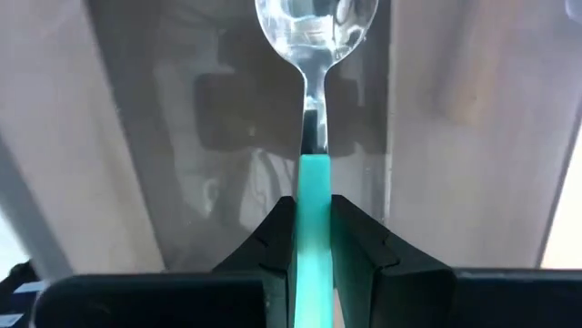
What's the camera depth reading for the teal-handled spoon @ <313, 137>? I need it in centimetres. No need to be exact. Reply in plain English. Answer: Maybe 10cm.
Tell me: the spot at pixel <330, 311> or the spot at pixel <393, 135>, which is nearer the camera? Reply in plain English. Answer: The spot at pixel <330, 311>, I think.
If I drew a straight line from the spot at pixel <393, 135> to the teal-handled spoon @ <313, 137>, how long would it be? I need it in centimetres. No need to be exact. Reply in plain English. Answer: Around 5cm.
